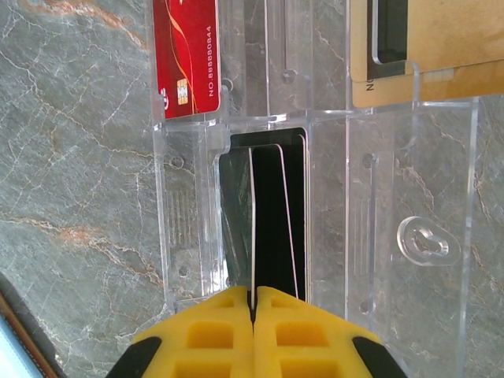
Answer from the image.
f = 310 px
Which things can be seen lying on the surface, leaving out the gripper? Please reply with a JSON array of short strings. ["clear plastic divided tray", "red card with a chip", "black cards", "gold-coloured cards", "light blue object with a brown edge"]
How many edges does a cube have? Twelve
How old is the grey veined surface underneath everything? Can't tell from the photo.
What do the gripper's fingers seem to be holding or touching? A thin, dark card
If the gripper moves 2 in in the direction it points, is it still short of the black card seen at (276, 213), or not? no
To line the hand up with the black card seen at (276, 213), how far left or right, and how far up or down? right by 0.3 in, up by 0.8 in
